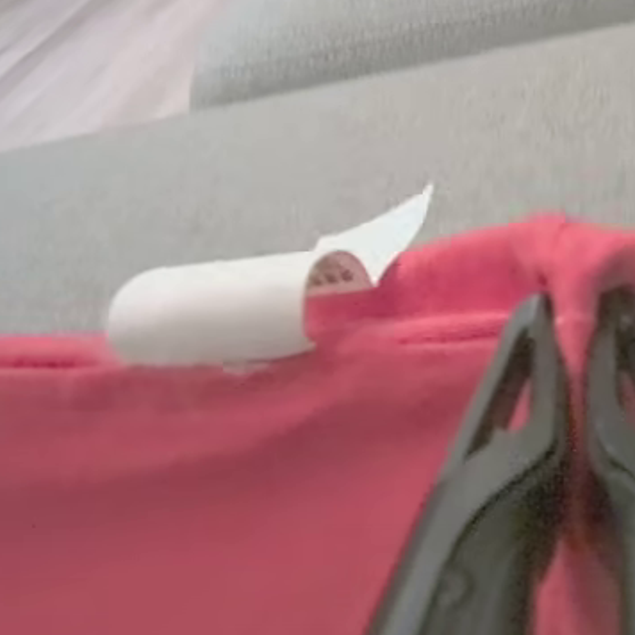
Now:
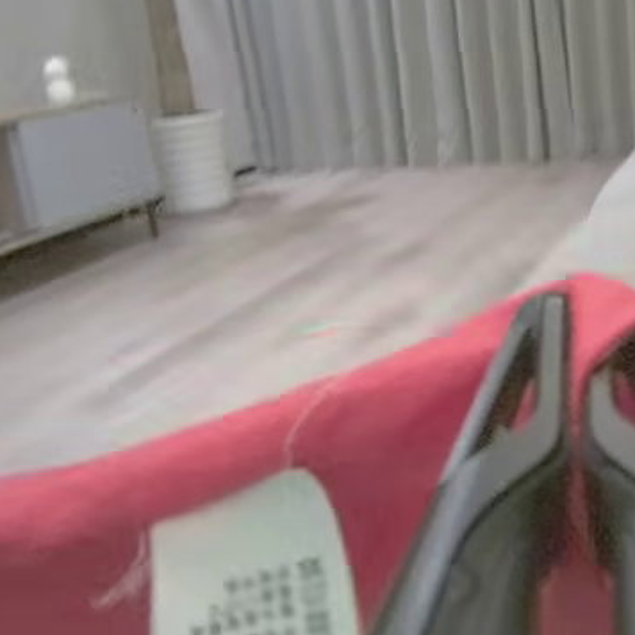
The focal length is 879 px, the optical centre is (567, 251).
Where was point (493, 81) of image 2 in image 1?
out of view
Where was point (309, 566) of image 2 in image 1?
out of view
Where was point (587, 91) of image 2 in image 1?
out of view
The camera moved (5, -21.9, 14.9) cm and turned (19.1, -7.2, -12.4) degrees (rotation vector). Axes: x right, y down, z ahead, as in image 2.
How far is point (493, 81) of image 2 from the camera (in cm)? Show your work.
Same point in image 1: out of view, so can't triangulate
Estimated depth ≈ 367.3 cm
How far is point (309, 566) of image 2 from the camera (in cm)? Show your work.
Same point in image 1: out of view, so can't triangulate
Estimated depth ≈ 11.4 cm
